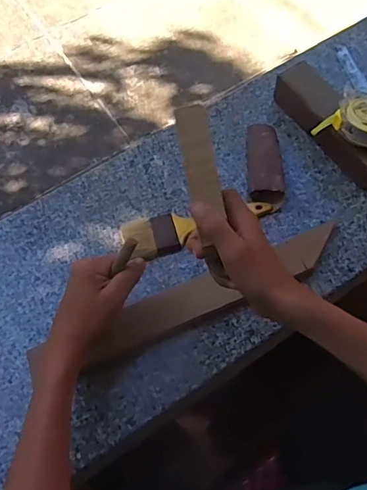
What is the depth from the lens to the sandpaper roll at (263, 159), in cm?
57.5
